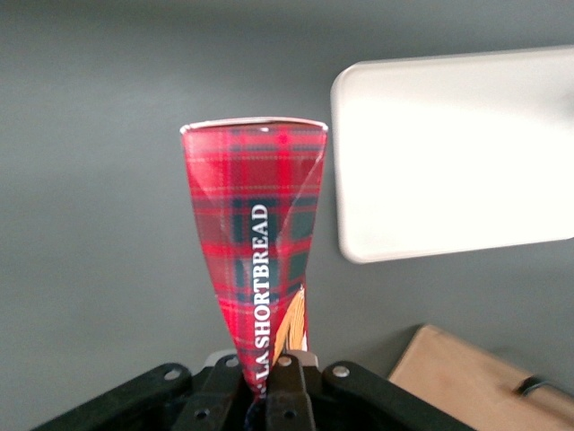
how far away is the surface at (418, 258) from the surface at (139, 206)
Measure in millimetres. 401
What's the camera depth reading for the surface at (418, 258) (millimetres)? 513
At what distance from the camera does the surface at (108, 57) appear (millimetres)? 420
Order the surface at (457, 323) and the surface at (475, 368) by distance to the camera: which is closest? surface at (475, 368)
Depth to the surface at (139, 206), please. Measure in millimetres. 465
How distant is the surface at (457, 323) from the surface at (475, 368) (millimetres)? 95
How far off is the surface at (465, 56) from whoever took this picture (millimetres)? 449
